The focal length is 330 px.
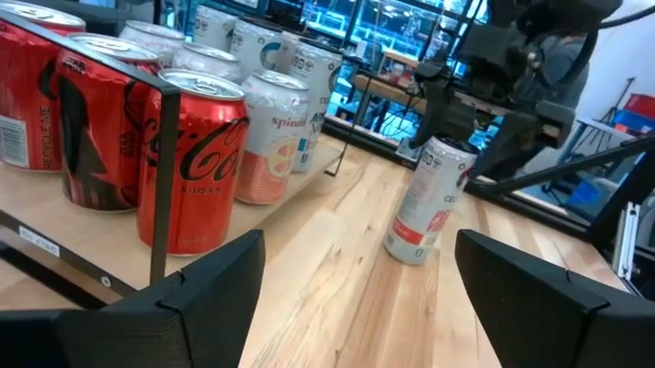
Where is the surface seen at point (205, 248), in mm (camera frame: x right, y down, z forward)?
(-94, 46, 248)

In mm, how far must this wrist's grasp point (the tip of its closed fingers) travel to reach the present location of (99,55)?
167

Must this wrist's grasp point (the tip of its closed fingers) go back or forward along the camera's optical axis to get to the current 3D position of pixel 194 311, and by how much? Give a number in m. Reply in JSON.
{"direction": "back", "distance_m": 0.047}

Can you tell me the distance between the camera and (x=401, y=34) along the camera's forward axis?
3.377 metres

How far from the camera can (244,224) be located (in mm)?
306

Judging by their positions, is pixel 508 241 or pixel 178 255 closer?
pixel 178 255

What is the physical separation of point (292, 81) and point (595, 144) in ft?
13.660

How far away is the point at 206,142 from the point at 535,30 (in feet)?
1.140

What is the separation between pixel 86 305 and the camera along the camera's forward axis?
0.239 m

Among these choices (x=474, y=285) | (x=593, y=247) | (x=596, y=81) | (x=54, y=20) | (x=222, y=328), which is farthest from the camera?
(x=596, y=81)

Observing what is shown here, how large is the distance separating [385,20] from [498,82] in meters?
3.511

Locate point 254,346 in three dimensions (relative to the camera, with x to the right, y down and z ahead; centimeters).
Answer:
(-5.8, 12.1, 25.0)

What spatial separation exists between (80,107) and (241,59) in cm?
20.4

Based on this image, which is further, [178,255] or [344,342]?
[344,342]

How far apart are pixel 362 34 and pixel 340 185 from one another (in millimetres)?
3485

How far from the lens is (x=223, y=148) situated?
0.209 meters

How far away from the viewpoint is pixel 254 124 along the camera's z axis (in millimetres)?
291

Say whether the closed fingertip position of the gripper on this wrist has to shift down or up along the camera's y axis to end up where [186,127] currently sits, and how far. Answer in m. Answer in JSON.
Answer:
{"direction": "up", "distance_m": 0.054}

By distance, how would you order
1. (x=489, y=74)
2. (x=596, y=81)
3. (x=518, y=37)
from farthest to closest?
1. (x=596, y=81)
2. (x=489, y=74)
3. (x=518, y=37)

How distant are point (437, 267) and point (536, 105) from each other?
0.721 feet

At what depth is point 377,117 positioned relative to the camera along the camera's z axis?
10.036ft

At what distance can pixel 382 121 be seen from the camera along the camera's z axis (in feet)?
9.981

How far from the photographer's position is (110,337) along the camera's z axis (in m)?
0.042

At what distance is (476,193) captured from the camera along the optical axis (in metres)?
0.747

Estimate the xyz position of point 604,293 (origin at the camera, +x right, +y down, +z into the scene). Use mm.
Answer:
(53, 21, 64)

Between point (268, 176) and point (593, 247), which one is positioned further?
point (593, 247)

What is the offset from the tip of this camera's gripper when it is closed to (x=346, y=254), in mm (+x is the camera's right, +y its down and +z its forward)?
(9, 59, 280)
